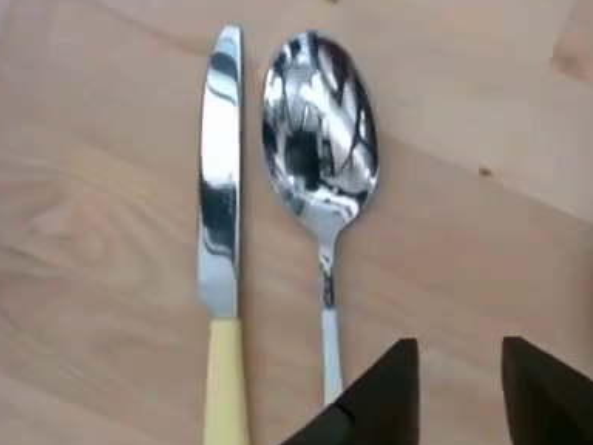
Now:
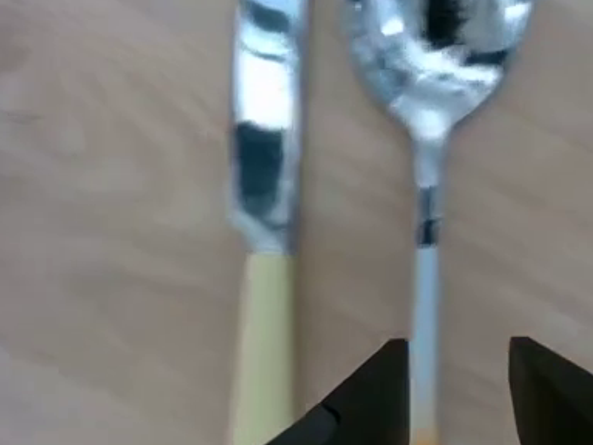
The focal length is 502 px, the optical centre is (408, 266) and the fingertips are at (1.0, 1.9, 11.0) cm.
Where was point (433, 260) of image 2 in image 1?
[334, 318]
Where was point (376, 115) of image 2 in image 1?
[289, 222]
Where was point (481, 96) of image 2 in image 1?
[352, 214]
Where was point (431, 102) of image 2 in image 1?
[322, 217]
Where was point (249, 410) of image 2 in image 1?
[213, 429]
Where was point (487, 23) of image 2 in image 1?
[349, 178]
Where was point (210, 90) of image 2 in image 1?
[184, 213]
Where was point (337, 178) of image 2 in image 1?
[267, 265]
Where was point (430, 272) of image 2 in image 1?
[332, 326]
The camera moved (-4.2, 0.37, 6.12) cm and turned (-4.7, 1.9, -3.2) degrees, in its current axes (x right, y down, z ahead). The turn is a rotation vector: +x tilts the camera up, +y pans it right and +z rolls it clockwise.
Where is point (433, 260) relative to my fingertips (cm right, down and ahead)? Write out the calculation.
In image 1: (334, 318)
Lens distortion: small
Without the rotation = (334, 318) rotated by (4.7, -1.9, 3.2) degrees = (316, 272)
Disparity in x = 316 - 433 = -117 px
Pixels from centre = 316 - 408 = -92 px
Depth = (focal length * move right - pixels from centre * move ahead) / disparity = (502 * (-4.2) - (-92) * 6.12) / (-117) = (-2108.4 - (-563.04)) / (-117) = -1545.36 / (-117) = 13.2 cm
Right of the camera = (x - centre x) * depth / focal length = (433 - 408) * 13.2 / 502 = 0.7 cm
Down from the camera = (y - centre y) * depth / focal length = (260 - 266) * 13.2 / 502 = -0.2 cm
From the fingertips = (right, down, depth) - fingertips = (0.7, -0.2, 13.2) - (1.0, 1.9, 11.0) = (-0.3, -2.1, 2.2) cm
Is that point where the fingertips would close? no
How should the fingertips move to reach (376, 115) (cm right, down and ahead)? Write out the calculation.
In image 1: (289, 222)
Lens distortion: small
Without the rotation = (289, 222) rotated by (4.7, -1.9, 3.2) degrees = (274, 172)
Disparity in x = 274 - 376 = -102 px
Pixels from centre = 274 - 408 = -134 px
Depth = (focal length * move right - pixels from centre * move ahead) / disparity = (502 * (-4.2) - (-134) * 6.12) / (-102) = (-2108.4 - (-820.08)) / (-102) = -1288.32 / (-102) = 12.6 cm
Right of the camera = (x - centre x) * depth / focal length = (376 - 408) * 12.6 / 502 = -0.8 cm
Down from the camera = (y - centre y) * depth / focal length = (115 - 266) * 12.6 / 502 = -3.8 cm
From the fingertips = (right, down, depth) - fingertips = (-0.8, -3.8, 12.6) - (1.0, 1.9, 11.0) = (-1.8, -5.7, 1.6) cm
Is that point where the fingertips would close? no
